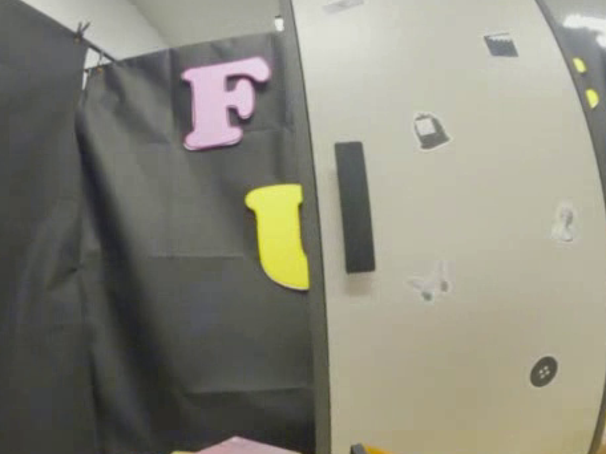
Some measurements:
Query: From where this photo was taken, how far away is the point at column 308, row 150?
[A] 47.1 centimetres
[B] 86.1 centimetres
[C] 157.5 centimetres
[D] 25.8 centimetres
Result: [A]
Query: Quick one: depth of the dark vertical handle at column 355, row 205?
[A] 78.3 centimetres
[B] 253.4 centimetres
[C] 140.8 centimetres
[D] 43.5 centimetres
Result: [D]
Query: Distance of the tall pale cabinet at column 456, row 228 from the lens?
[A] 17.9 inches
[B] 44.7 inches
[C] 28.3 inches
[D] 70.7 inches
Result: [A]
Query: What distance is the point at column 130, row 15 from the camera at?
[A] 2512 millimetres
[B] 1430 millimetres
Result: [A]
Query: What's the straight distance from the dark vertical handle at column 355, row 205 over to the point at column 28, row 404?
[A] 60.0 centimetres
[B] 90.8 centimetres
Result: [B]
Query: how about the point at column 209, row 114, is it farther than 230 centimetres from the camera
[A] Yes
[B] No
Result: [B]
